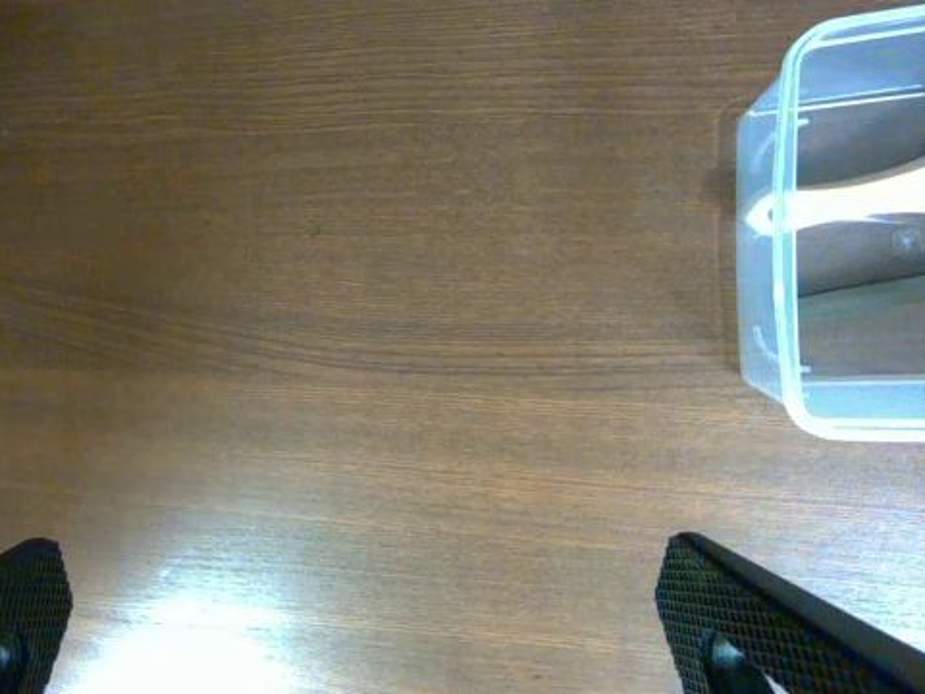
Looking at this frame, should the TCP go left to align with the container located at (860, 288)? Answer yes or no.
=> No.
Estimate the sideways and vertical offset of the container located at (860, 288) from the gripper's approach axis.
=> Right by 28.3 cm, down by 5.3 cm.
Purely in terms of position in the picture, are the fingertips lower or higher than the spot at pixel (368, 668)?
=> Higher.
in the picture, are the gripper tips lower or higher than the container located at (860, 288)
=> Lower.
